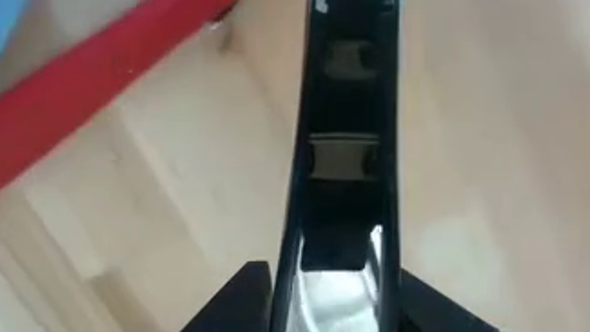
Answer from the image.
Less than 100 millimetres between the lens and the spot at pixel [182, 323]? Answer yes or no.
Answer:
no
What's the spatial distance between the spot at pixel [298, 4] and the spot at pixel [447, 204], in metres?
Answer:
Approximately 0.078 metres.
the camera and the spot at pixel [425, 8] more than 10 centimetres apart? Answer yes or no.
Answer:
yes
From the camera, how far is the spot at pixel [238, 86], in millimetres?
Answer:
Depth: 179 millimetres.
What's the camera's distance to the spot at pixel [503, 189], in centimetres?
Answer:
18.9 centimetres from the camera.
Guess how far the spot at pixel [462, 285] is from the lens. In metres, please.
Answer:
0.200 metres, roughly.
